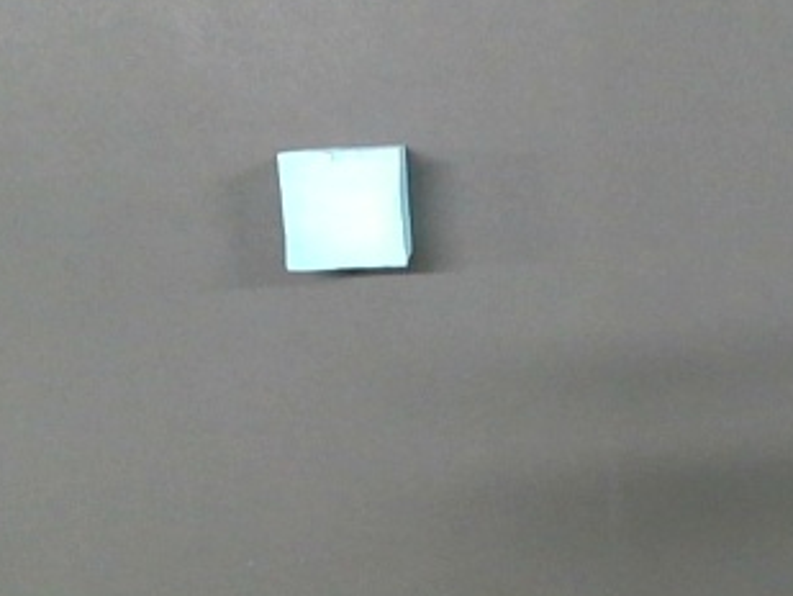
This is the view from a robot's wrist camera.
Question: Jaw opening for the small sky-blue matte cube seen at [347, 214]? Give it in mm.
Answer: It's about 62 mm across.

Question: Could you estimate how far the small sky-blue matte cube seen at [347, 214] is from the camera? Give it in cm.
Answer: Its depth is about 50.4 cm.

